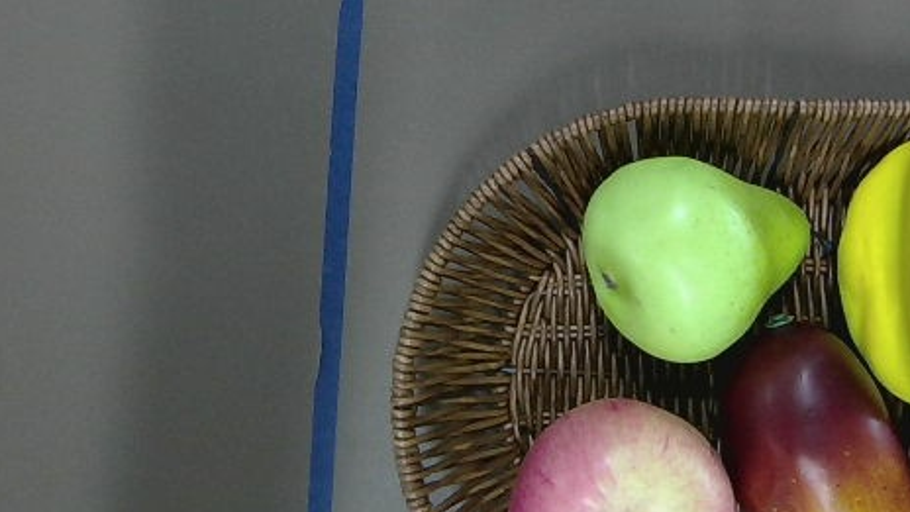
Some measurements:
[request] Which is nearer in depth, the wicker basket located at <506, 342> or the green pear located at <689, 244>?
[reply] green pear
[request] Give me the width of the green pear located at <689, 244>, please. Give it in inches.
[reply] 2.9
